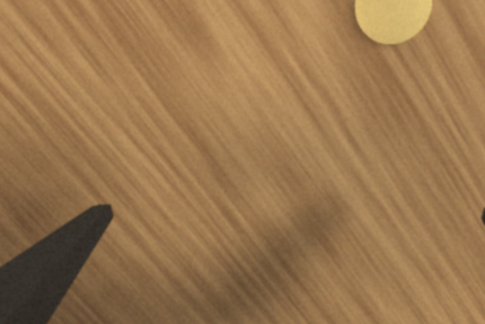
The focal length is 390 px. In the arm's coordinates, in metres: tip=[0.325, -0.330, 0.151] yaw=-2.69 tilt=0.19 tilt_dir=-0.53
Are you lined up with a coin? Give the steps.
Coin: pixel (393, 3)
Going straight down, the gripper lands at: (314, 147)
Offset right in the picture ≈ 0.026 m
Offset up in the picture ≈ 0.051 m
Picture right, in the arm's axes = (cos(yaw), sin(yaw)) = (cos(-2.69), sin(-2.69)) = (-0.900, -0.436)
Picture up, in the arm's axes = (-sin(yaw), cos(yaw)) = (0.436, -0.900)
Move = offset right × picture right + offset up × picture up = 0.026 × (-0.900, -0.436) + 0.051 × (0.436, -0.900) = (-0.001, -0.057) m
New position = tip + move = (0.325, -0.330) + (-0.001, -0.057) = (0.324, -0.387) m
Length of the move = √((-0.001)² + (-0.057)²) = 0.057 m
Lined up (within 0.02 m)? 0.057 ≥ 0.02, so no
